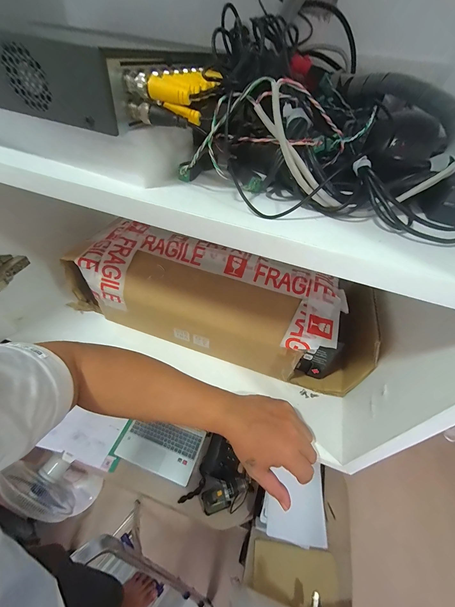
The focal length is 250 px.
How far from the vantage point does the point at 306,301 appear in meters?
0.37

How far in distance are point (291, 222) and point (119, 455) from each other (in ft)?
4.28

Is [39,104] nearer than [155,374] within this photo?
Yes

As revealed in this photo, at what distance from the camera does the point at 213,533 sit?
1516mm

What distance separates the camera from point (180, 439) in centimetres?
117.6

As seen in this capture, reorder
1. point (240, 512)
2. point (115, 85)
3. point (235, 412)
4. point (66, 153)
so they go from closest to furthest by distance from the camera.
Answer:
point (115, 85)
point (66, 153)
point (235, 412)
point (240, 512)

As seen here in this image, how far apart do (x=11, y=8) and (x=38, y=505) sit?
1.77 metres

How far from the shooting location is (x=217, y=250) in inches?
16.16

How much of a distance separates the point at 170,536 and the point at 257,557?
798 millimetres

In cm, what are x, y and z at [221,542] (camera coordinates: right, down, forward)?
(-3.6, 143.5, 148.6)

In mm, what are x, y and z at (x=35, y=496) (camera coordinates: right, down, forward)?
(-972, 976, 1253)

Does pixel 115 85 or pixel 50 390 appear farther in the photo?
pixel 50 390

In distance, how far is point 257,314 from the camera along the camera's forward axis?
0.38 metres

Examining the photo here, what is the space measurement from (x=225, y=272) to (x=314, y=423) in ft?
0.91

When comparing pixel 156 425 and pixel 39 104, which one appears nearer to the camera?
pixel 39 104

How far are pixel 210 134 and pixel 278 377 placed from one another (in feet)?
1.21

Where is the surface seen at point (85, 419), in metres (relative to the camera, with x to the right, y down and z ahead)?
(-0.685, 0.560, 1.193)

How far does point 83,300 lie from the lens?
48.7 centimetres

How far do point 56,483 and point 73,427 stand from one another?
0.59m

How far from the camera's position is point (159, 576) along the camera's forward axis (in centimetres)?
96.2

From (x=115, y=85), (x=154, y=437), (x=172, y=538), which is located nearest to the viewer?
(x=115, y=85)

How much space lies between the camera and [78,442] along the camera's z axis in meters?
1.14

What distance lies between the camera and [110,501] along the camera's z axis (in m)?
1.66
